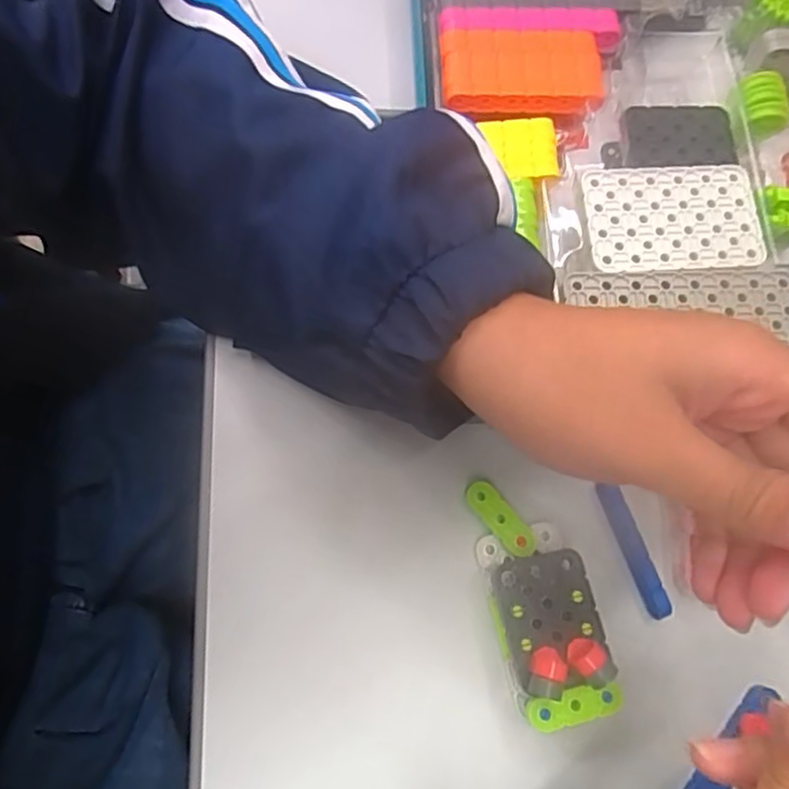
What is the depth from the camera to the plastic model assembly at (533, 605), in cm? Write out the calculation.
Edges: (485, 478), (557, 731)
True size parallel to the image plane ≈ 10.7 cm
Size in the image = √((557 - 485)² + (731 - 478)²) = 263 px
Focal length ≈ 650 px
Distance = focal length × true size / size in the image = 650 × 10.7 / 263 = 26.4 cm
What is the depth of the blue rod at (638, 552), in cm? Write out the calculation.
Edges: (604, 484), (664, 618)
True size parallel to the image plane ≈ 6.4 cm
Size in the image = √((664 - 604)² + (618 - 484)²) = 147 px
Distance = focal length × true size / size in the image = 650 × 6.4 / 147 = 28.3 cm
